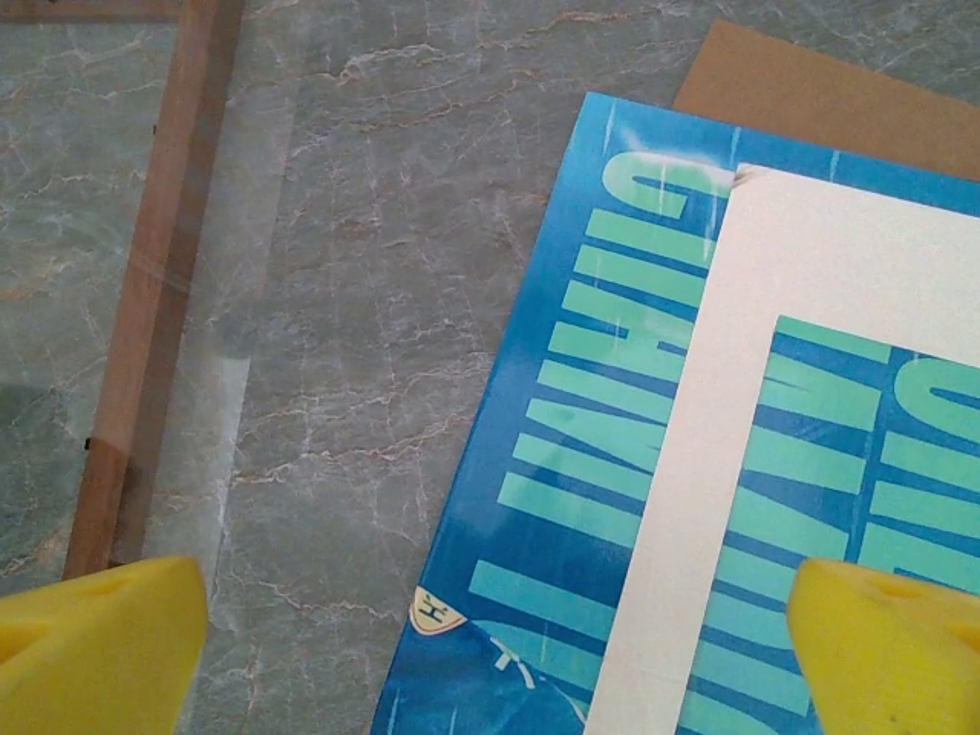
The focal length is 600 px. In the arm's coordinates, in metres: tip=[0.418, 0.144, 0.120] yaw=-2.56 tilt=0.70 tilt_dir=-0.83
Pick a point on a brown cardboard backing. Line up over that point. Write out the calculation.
Brown cardboard backing: at (754, 80)
Going straight down, the gripper lands at: (538, 546)
Gap right in the image ≈ 0.081 m
Gap up in the image ≈ 0.162 m
Image right, in the arm's axes = (cos(yaw), sin(yaw)) = (cos(-2.56), sin(-2.56)) = (-0.836, -0.549)
Image up, in the arm's axes = (-sin(yaw), cos(yaw)) = (0.549, -0.836)
Move = gap right * image right + gap up * image up = 0.081 * (-0.836, -0.549) + 0.162 * (0.549, -0.836) = (0.021, -0.180) m
Target = tip + move = (0.418, 0.144) + (0.021, -0.180) = (0.439, -0.036) m
Distance to move = sqrt(0.021^2 + (-0.180)^2) = 0.181 m
Lined up before the move (within 0.02 m)? 0.181 >= 0.02, so no
